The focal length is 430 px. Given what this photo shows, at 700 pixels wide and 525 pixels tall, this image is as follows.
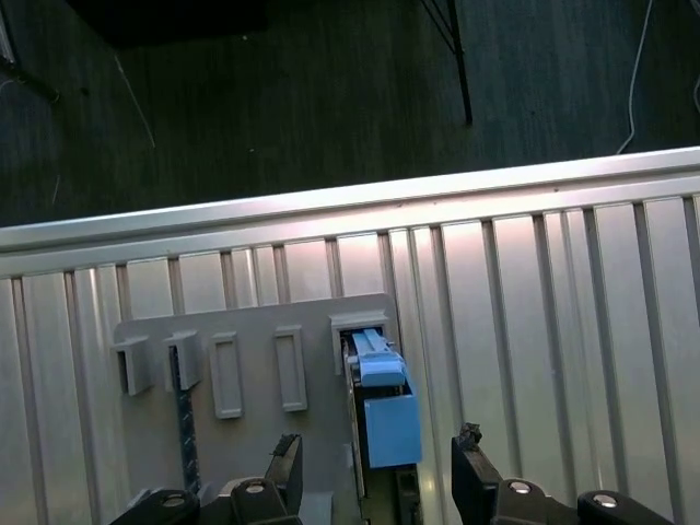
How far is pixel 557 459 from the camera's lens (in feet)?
1.065

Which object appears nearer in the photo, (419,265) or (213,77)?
(419,265)

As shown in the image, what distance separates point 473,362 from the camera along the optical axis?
32.5 centimetres

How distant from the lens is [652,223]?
12.95 inches

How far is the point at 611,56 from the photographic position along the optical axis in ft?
3.895

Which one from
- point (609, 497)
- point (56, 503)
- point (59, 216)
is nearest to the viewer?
point (609, 497)

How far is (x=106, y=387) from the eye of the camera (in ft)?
1.042

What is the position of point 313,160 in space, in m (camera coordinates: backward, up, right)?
(-1.149, 0.285, -0.098)

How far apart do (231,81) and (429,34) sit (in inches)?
21.63

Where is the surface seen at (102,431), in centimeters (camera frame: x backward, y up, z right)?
(-31.7, -12.1, -18.4)

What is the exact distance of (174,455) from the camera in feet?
1.021

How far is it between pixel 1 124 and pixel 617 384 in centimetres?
147.2

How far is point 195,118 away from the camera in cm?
114.5

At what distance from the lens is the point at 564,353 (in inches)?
12.81

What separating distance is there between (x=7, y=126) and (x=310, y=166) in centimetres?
81.5

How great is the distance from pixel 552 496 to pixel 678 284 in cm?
18.8

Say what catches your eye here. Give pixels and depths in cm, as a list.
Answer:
- upright disk (388,421): 16.6 cm

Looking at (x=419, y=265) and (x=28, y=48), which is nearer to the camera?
(x=419, y=265)
